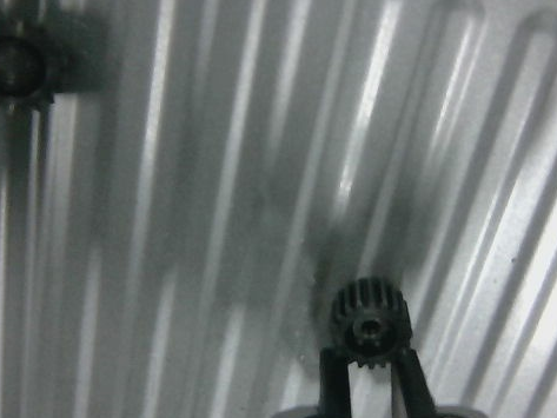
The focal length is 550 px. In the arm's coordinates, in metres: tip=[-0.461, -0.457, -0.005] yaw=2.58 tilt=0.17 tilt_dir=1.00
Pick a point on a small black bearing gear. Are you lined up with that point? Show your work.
Small black bearing gear: at (369, 322)
Going straight down, the gripper lands at: (368, 381)
Error right in the picture: about 0.000 m
Error up in the picture: about 0.025 m
Picture right, in the arm's axes = (cos(yaw), sin(yaw)) = (cos(2.58), sin(2.58)) = (-0.846, 0.533)
Picture up, in the arm's axes = (-sin(yaw), cos(yaw)) = (-0.533, -0.846)
Move = error right * picture right + error up * picture up = 0.000 * (-0.846, 0.533) + 0.025 * (-0.533, -0.846) = (-0.013, -0.021) m
New position = tip + move = (-0.461, -0.457) + (-0.013, -0.021) = (-0.474, -0.478) m
Distance to move = sqrt((-0.013)^2 + (-0.021)^2) = 0.025 m
Lined up (within 0.02 m)? 0.025 >= 0.02, so no
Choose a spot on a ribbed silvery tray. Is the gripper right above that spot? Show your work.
Ribbed silvery tray: at (537, 140)
Going straight down, the gripper lands at: (368, 381)
Error right in the picture: about 0.042 m
Error up in the picture: about 0.072 m
Picture right, in the arm's axes = (cos(yaw), sin(yaw)) = (cos(2.58), sin(2.58)) = (-0.846, 0.533)
Picture up, in the arm's axes = (-sin(yaw), cos(yaw)) = (-0.533, -0.846)
Move = error right * picture right + error up * picture up = 0.042 * (-0.846, 0.533) + 0.072 * (-0.533, -0.846) = (-0.074, -0.039) m
New position = tip + move = (-0.461, -0.457) + (-0.074, -0.039) = (-0.535, -0.496) m
Distance to move = sqrt((-0.074)^2 + (-0.039)^2) = 0.084 m
Lined up (within 0.02 m)? 0.084 >= 0.02, so no
